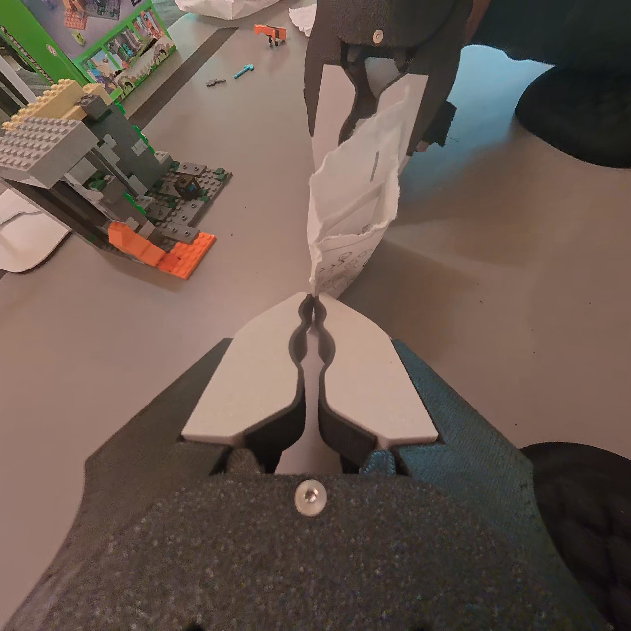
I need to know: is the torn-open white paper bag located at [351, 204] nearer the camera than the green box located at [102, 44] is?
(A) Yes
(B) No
(A) Yes
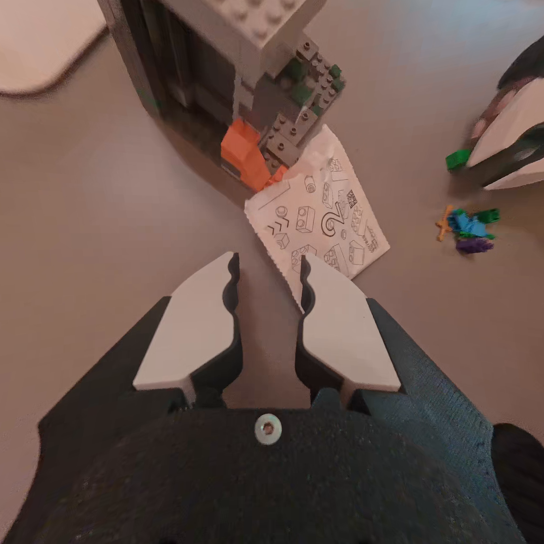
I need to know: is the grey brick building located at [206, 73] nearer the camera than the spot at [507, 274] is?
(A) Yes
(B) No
(A) Yes
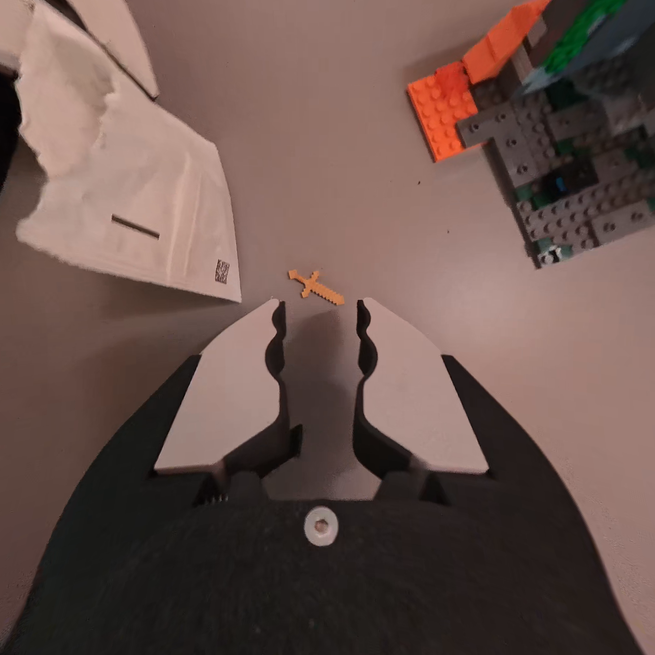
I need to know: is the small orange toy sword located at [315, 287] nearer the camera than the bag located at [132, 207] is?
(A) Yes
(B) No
(B) No
